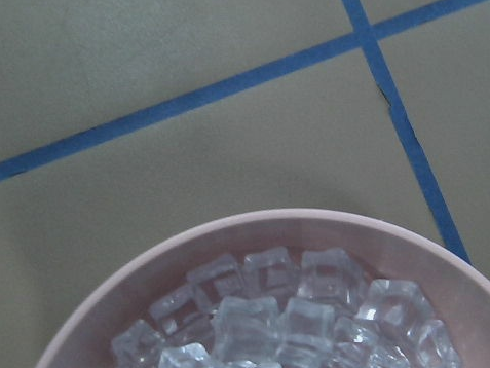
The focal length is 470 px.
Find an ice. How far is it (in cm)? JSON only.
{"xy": [307, 321], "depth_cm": 20.4}
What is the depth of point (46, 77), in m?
0.27
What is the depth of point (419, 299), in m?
0.20
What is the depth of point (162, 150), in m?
0.27
